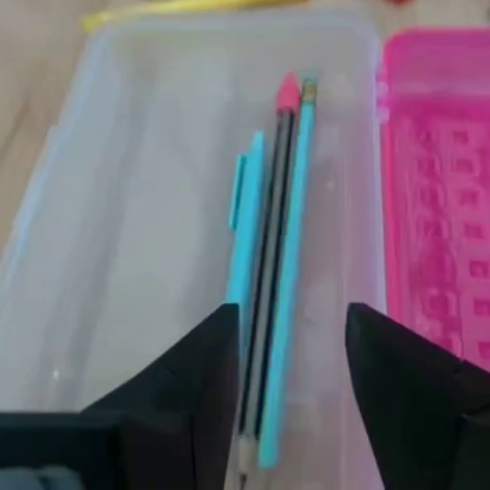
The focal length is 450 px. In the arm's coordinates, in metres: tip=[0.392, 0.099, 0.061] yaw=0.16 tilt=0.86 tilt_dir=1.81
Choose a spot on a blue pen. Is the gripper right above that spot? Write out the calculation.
Blue pen: at (284, 312)
Where the gripper would land: (291, 376)
Gap right in the picture ≈ -0.002 m
Gap up in the picture ≈ 0.023 m
Picture right, in the arm's axes = (cos(yaw), sin(yaw)) = (cos(0.16), sin(0.16)) = (0.987, 0.159)
Picture up, in the arm's axes = (-sin(yaw), cos(yaw)) = (-0.159, 0.987)
Move = gap right · picture right + gap up · picture up = -0.002 · (0.987, 0.159) + 0.023 · (-0.159, 0.987) = (-0.006, 0.022) m
Target = tip + move = (0.392, 0.099) + (-0.006, 0.022) = (0.386, 0.121) m
Distance to move = √((-0.006)² + 0.022²) = 0.023 m
Lined up (within 0.02 m)? 0.023 ≥ 0.02, so no
